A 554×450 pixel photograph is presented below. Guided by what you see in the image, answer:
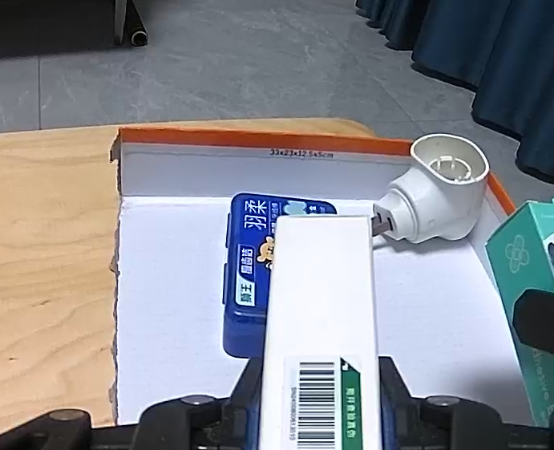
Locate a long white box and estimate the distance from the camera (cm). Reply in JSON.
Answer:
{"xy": [321, 355], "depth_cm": 12.5}

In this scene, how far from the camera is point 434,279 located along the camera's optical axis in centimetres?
34.8

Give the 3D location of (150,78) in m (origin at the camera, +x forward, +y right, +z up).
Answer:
(1.252, -0.277, 0.317)

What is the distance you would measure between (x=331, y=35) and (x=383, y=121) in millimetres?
426

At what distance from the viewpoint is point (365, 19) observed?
5.588ft

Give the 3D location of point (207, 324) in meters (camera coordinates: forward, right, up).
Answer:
(0.299, -0.036, -0.050)

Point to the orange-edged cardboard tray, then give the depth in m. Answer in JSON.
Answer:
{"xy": [163, 267], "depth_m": 0.323}

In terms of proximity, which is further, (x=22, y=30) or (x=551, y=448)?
(x=22, y=30)

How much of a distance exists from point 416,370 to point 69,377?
17.3 cm

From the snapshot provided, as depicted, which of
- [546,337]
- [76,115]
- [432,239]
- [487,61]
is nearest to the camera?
[546,337]

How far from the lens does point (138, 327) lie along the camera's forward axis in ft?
0.95

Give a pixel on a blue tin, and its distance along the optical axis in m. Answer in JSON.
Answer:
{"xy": [247, 283], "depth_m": 0.279}

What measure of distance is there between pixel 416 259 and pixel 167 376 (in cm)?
17.0

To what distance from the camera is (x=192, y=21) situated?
150.1cm

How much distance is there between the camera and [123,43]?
4.426ft

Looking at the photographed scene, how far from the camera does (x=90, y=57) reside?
1.28 meters

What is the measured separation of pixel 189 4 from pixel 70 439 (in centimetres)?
164.0

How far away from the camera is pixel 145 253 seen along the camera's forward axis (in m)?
0.33

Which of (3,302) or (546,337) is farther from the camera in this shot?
(3,302)

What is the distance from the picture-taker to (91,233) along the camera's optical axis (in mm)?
335
